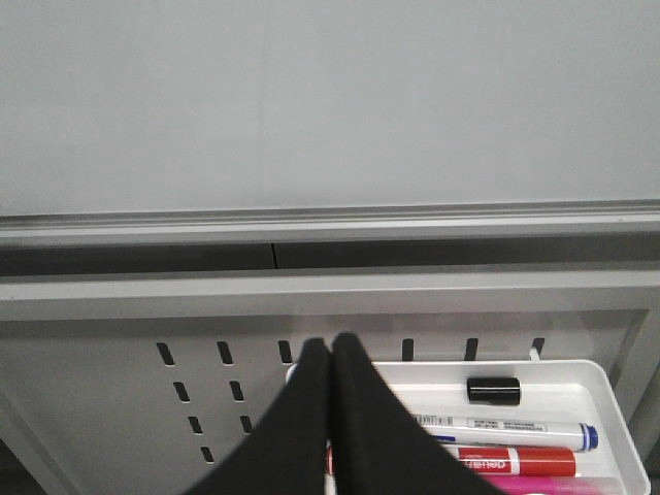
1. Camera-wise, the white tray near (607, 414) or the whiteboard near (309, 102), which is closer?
whiteboard
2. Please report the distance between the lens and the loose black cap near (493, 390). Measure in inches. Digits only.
12.9
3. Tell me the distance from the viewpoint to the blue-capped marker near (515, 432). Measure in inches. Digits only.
11.9
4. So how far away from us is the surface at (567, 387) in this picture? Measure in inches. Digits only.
12.9
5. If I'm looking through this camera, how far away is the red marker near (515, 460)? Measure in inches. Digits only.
11.3
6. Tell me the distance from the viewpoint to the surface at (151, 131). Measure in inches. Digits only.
9.2
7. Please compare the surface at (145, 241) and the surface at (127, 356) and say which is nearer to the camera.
surface at (145, 241)
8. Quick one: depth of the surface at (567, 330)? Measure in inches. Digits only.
12.6
